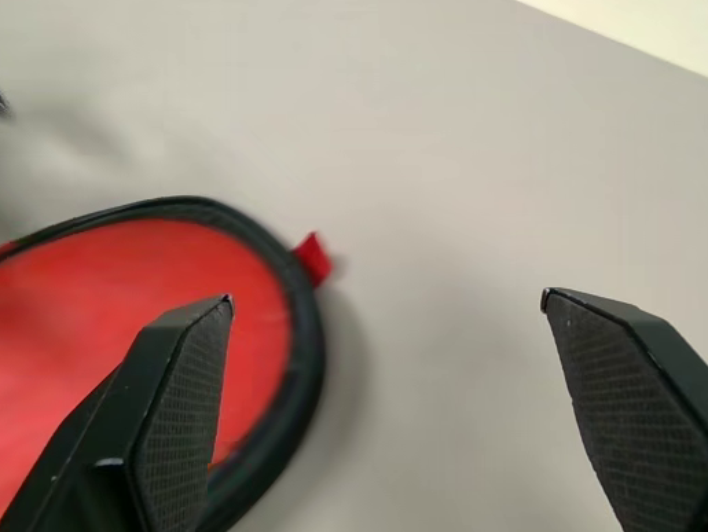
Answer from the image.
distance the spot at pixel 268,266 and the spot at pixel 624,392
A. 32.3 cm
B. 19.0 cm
B
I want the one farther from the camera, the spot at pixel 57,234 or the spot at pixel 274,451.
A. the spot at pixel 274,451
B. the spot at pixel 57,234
B
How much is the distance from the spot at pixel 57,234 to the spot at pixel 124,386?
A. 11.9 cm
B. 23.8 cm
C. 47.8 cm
B
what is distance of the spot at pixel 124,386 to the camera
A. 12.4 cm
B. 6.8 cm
B
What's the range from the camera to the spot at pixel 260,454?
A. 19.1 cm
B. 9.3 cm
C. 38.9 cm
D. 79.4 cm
A
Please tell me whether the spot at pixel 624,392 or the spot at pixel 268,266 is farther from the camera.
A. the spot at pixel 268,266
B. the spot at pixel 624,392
A
